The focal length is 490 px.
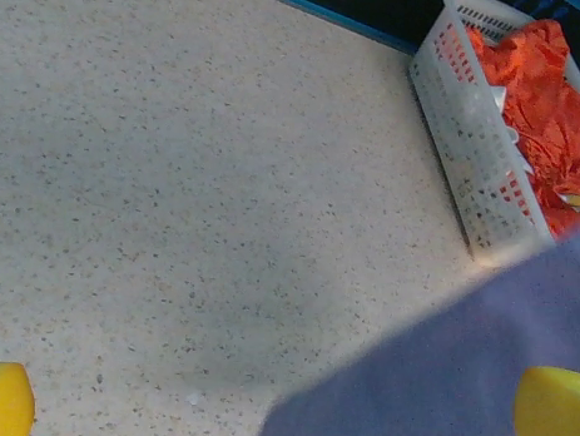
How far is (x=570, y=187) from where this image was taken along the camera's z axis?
1.892 ft

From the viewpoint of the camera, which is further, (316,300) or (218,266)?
(316,300)

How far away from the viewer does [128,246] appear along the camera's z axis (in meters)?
0.338

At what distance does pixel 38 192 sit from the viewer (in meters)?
0.316

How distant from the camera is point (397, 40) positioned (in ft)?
2.213

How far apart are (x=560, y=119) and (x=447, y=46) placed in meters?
0.190

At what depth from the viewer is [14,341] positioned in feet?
0.906

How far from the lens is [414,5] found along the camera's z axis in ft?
2.094

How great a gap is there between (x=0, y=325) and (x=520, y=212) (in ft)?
1.466

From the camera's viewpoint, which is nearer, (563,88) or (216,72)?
(216,72)

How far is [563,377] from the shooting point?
0.085 m

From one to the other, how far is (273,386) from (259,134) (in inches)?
8.75

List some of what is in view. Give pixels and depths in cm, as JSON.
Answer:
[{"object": "basket", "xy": [465, 125], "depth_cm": 54.2}]

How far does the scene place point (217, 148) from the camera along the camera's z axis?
0.417m

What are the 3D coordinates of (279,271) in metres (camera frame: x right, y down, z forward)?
(-0.009, 0.044, 0.401)

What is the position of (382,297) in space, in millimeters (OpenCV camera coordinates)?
(85, 73, 455)

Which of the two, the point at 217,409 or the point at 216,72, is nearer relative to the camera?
the point at 217,409

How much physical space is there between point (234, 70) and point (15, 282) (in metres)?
0.279
